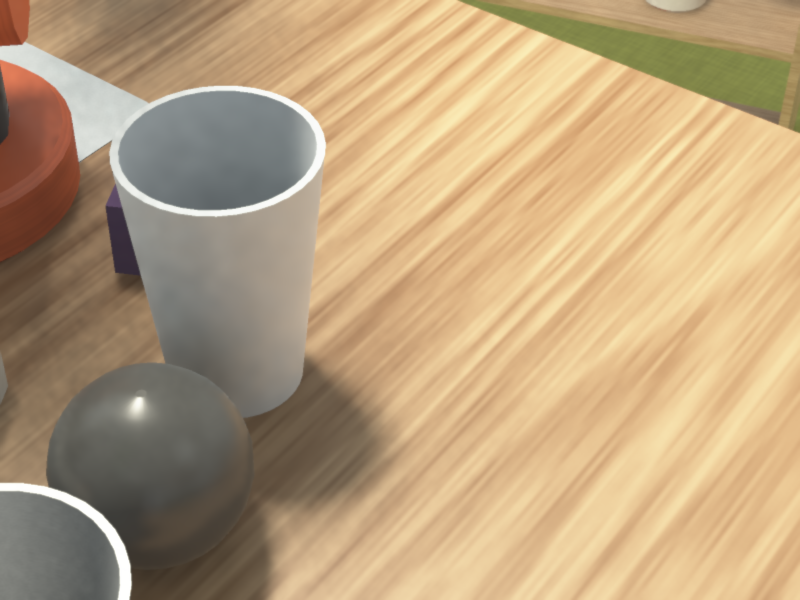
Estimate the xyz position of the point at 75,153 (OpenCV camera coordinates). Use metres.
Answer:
(-0.146, -0.066, 0.724)

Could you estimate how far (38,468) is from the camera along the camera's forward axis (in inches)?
24.07

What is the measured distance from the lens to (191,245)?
1.834ft

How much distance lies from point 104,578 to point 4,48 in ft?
1.308

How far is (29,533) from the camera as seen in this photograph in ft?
1.683

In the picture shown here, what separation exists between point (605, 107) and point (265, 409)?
258mm

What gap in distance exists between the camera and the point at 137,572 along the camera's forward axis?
57.5 centimetres

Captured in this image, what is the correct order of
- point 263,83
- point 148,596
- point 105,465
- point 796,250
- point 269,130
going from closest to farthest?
1. point 105,465
2. point 148,596
3. point 269,130
4. point 796,250
5. point 263,83

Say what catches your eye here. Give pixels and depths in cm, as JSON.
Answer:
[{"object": "cup", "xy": [231, 259], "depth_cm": 56.4}]

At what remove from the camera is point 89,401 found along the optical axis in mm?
544

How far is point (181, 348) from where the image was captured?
0.607 m

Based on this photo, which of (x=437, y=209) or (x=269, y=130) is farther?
(x=437, y=209)

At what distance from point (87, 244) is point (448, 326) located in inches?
6.53

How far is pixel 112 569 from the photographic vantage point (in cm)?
49.3

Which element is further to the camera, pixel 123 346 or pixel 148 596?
pixel 123 346

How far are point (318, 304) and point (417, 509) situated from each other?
119 millimetres

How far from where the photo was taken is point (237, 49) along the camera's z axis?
2.696ft

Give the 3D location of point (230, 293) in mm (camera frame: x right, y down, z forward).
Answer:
(-61, -2, 577)
